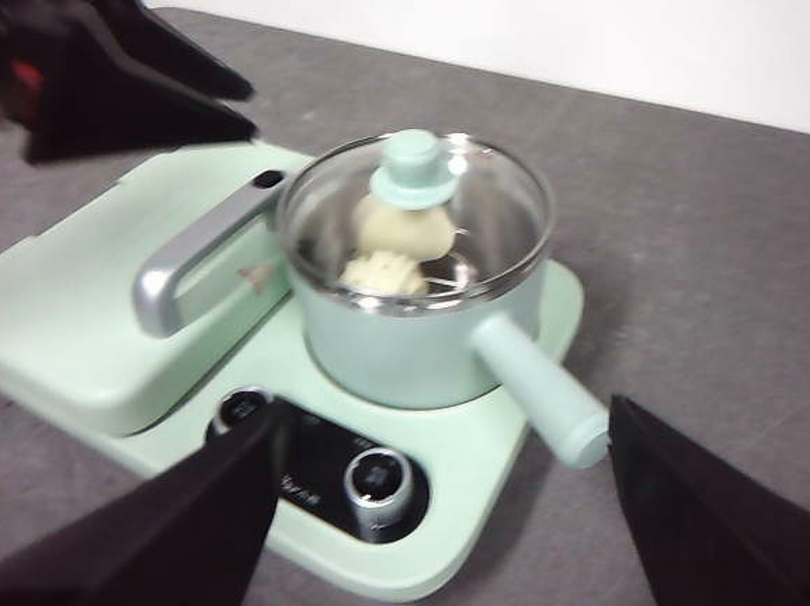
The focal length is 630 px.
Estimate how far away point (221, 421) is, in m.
0.338
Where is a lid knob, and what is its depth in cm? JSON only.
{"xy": [413, 178], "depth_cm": 33.3}
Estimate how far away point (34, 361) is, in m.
0.355
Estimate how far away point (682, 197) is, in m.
0.606
